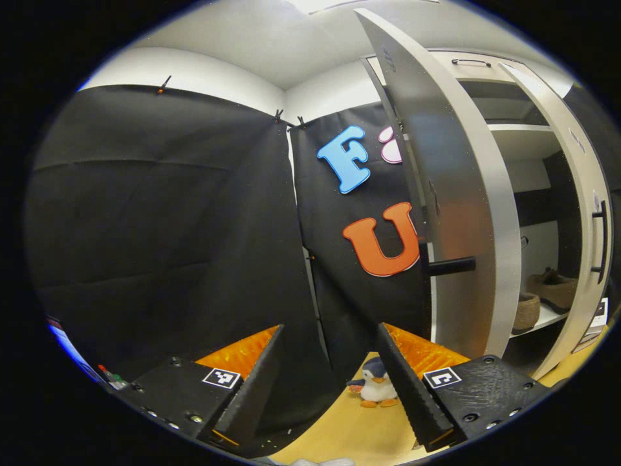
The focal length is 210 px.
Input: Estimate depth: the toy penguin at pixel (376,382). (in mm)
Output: 427 mm.
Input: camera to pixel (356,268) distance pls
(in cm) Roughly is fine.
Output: 98 cm.
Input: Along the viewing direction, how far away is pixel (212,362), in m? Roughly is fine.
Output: 0.08 m.
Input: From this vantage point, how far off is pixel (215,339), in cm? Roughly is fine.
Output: 55 cm.
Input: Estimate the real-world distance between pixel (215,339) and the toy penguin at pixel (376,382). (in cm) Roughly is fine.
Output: 53 cm.
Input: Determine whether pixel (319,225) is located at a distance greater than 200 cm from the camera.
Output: No.
